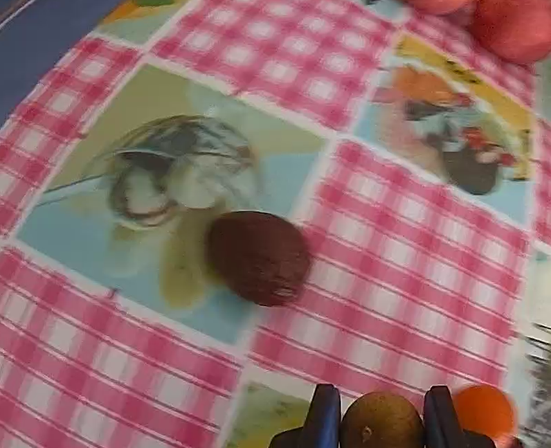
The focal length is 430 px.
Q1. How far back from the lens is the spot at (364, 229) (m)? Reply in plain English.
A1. Relative to the camera, the spot at (364, 229) sits at a depth of 0.199 m.

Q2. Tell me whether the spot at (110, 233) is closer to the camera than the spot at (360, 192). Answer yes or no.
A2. Yes

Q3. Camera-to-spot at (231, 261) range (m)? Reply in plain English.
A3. The picture puts the spot at (231, 261) at a depth of 0.161 m.

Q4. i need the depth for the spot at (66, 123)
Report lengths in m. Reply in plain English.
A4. Measured from the camera, the spot at (66, 123) is 0.198 m away.

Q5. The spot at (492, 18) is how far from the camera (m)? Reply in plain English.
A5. The distance between the lens and the spot at (492, 18) is 0.273 m.

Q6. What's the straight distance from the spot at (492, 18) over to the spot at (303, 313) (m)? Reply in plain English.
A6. Going straight from the spot at (492, 18) to the spot at (303, 313) covers 0.268 m.

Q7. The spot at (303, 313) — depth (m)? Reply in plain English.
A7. Judging by eye, the spot at (303, 313) is 0.177 m from the camera.

